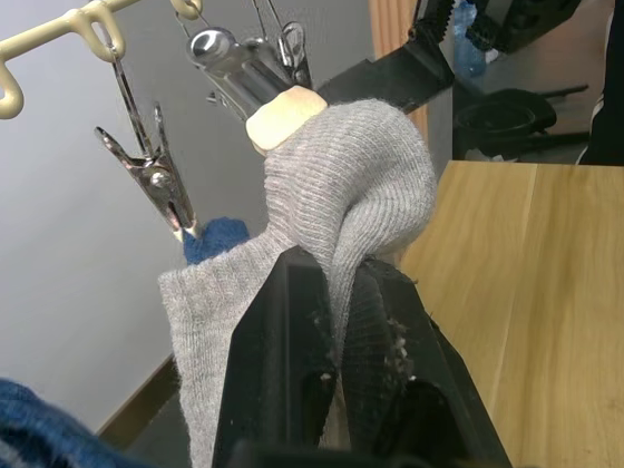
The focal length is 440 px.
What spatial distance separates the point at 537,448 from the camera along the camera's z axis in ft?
0.841

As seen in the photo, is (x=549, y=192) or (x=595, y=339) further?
(x=549, y=192)

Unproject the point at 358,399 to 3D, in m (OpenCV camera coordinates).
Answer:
(0.008, 0.028, 0.074)

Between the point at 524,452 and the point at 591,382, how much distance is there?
0.223 ft

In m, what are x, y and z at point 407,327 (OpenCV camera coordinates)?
(0.015, 0.015, 0.071)

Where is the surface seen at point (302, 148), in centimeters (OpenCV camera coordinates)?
(-0.2, -1.9, 9.5)

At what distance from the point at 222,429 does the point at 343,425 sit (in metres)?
0.029

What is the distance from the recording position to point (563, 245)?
15.41 inches

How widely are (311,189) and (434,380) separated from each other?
0.143 feet

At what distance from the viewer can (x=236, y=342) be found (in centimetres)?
7.1

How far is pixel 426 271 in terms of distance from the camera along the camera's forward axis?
408 mm

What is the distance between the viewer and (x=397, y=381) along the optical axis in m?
0.064

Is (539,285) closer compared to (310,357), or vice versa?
(310,357)

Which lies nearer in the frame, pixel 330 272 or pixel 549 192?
pixel 330 272

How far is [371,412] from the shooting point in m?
0.069

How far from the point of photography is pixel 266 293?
75 mm

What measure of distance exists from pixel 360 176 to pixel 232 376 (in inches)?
1.87

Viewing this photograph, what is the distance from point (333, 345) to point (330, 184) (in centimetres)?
3.5

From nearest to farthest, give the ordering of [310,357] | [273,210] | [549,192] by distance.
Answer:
[310,357]
[273,210]
[549,192]

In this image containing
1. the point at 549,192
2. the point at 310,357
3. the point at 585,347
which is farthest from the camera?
the point at 549,192

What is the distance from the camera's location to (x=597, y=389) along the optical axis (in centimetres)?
27.6

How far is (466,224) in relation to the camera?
0.446m

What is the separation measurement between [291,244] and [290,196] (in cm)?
1.0
